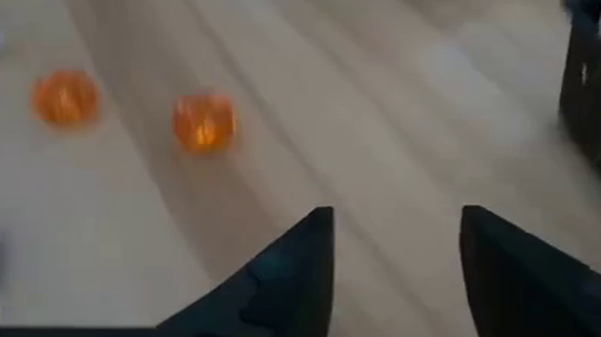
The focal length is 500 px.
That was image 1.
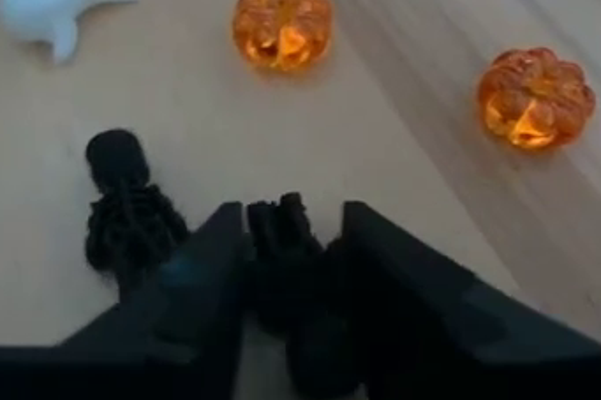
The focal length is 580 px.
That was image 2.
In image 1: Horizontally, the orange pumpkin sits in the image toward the left.
